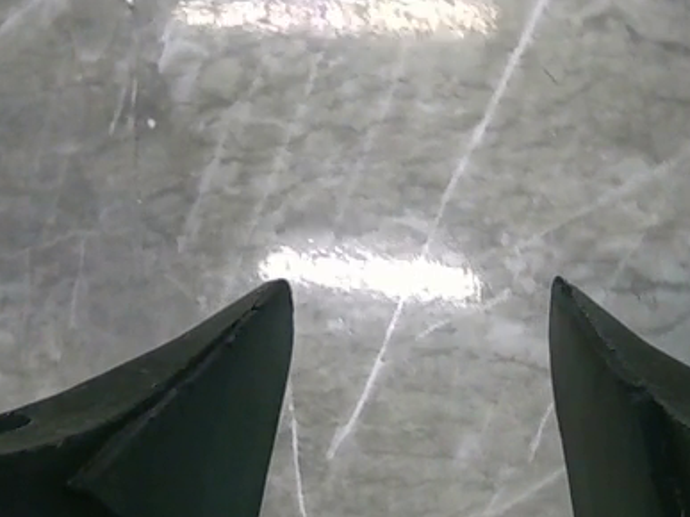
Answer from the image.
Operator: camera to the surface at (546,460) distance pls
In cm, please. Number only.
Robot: 30
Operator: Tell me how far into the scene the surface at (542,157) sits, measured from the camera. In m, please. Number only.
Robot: 0.27
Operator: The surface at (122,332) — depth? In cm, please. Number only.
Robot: 36
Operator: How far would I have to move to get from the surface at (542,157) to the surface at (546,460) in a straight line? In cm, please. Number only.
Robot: 13
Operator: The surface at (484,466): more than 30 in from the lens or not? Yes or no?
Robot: No.
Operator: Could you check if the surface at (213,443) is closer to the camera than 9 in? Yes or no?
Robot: Yes.
